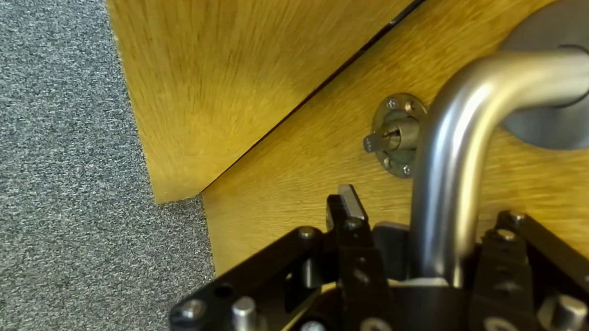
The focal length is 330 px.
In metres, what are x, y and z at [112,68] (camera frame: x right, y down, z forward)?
(-0.562, -0.300, 1.000)

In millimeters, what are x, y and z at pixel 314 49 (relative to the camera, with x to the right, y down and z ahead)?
(10, -59, 167)

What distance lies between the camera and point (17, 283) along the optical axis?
0.829m

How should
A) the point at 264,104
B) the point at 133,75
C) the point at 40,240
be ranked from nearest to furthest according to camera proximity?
the point at 133,75
the point at 264,104
the point at 40,240

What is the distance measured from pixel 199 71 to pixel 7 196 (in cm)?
100.2

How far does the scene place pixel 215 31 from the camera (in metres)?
0.130

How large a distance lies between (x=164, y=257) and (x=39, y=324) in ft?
1.099

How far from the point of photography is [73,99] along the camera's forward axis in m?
0.946

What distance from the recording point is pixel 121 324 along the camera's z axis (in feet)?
2.950

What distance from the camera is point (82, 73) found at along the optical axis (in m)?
0.967

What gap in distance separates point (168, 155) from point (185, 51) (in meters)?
0.212

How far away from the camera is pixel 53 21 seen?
960mm

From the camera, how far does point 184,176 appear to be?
50.6cm

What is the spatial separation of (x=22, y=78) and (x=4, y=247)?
0.464 meters

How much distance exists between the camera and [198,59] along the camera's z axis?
0.147 m

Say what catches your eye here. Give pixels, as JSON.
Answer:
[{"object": "round plate", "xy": [554, 126]}, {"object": "door handle", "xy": [451, 157]}]

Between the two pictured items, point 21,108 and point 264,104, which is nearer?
point 264,104

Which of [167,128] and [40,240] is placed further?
[40,240]
